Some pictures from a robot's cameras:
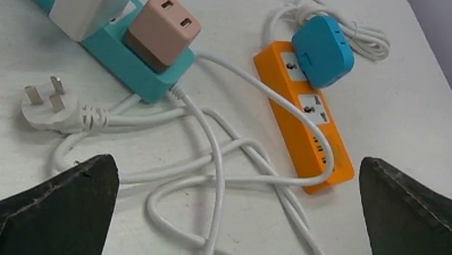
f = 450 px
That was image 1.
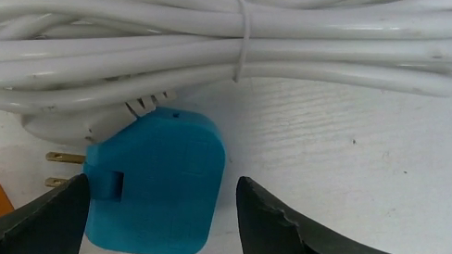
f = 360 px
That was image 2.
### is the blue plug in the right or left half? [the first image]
Right.

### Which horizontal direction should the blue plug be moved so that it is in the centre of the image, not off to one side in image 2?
Right.

